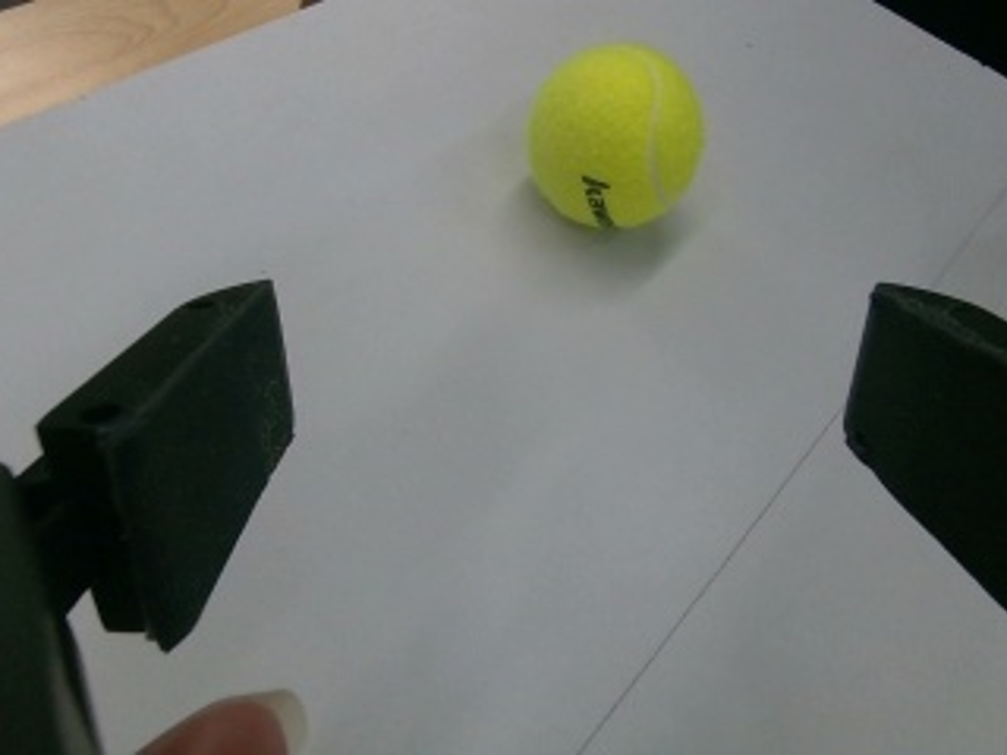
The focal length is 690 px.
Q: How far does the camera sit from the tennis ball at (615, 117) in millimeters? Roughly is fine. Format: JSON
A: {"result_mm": 229}
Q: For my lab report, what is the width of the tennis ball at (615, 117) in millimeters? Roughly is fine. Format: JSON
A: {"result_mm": 62}
